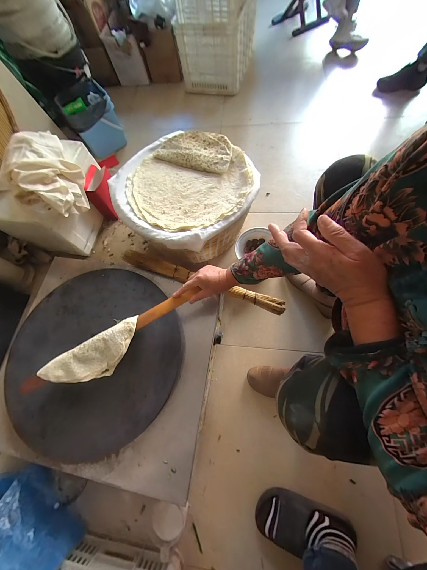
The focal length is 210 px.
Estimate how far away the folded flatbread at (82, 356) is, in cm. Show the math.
Edges: (36, 375), (137, 319)
True size ≈ 28.9 cm
Size in the image = √((137 - 36)² + (375 - 319)²) = 115 px
Distance from the camera = focal length × true size / size in the image = 210 × 28.9 / 115 = 52.8 cm
